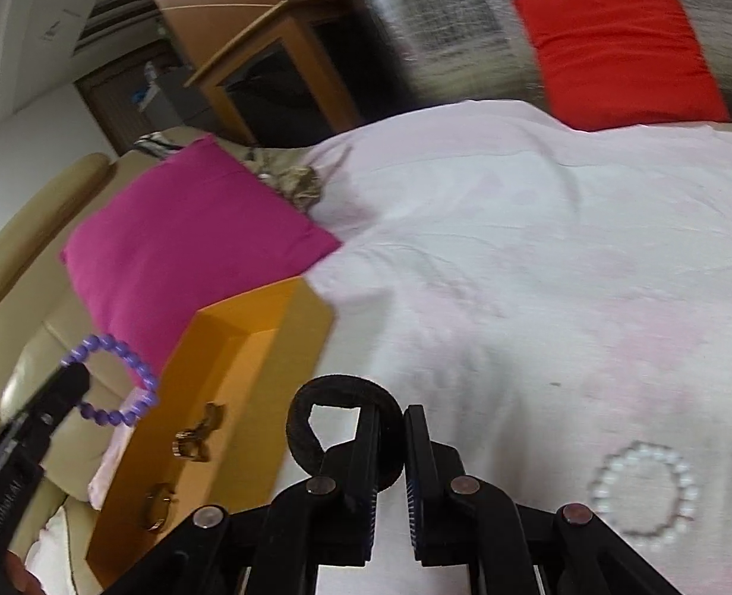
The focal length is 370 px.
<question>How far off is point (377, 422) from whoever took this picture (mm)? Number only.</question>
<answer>110</answer>
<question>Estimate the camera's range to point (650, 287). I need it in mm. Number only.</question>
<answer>220</answer>
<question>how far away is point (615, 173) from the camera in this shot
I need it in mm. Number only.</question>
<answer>351</answer>
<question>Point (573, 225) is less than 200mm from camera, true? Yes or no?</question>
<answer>No</answer>
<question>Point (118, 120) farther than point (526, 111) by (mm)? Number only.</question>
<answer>2779</answer>
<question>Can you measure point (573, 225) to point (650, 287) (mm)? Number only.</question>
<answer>119</answer>
